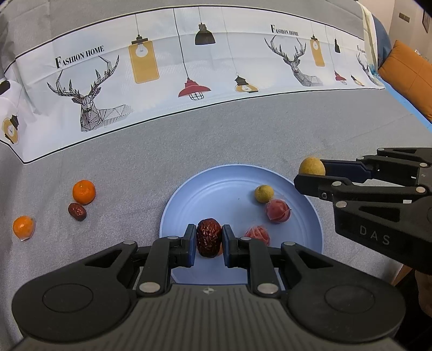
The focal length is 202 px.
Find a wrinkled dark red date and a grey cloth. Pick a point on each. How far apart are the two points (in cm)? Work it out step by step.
Wrinkled dark red date: pixel (209, 237), depth ≈ 14.4 cm
Grey cloth: pixel (121, 176), depth ≈ 29.8 cm
Difference across the image ≈ 14.8 cm
Depth difference = 29.8 - 14.4 = 15.4 cm
Distance = sqrt(difference across the image^2 + depth difference^2) = sqrt(14.8^2 + 15.4^2) = 21.4 cm
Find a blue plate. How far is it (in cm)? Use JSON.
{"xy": [216, 186], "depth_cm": 28.2}
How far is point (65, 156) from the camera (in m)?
0.318
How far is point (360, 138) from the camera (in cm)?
39.0
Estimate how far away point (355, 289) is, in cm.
4.8
